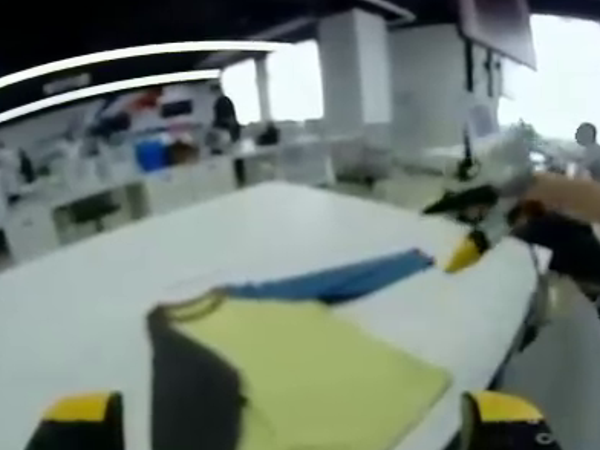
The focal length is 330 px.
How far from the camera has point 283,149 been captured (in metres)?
2.736

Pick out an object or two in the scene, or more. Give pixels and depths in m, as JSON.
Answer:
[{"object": "dark grey sleeve", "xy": [192, 400], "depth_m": 0.342}, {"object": "blue sleeve", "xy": [348, 279], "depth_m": 0.622}]

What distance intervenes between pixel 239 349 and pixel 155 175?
2.249 metres

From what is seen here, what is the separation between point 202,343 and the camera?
0.462 metres

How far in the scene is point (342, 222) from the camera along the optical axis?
94.2cm

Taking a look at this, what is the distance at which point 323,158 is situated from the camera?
294.4 centimetres

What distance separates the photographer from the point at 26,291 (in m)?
0.640

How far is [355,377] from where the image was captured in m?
0.381

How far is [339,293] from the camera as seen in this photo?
1.839 ft

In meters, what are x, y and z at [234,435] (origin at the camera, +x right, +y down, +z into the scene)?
(-0.068, 0.221, 0.287)

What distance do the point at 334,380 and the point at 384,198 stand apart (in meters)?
3.620

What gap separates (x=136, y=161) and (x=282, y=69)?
13.450 feet

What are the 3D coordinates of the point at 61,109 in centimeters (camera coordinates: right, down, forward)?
(-445.6, -235.2, 470.2)

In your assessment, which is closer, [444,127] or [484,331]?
[484,331]

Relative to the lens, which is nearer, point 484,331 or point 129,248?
point 484,331

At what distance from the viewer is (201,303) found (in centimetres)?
57.1

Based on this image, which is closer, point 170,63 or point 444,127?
point 444,127

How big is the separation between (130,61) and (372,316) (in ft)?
21.450
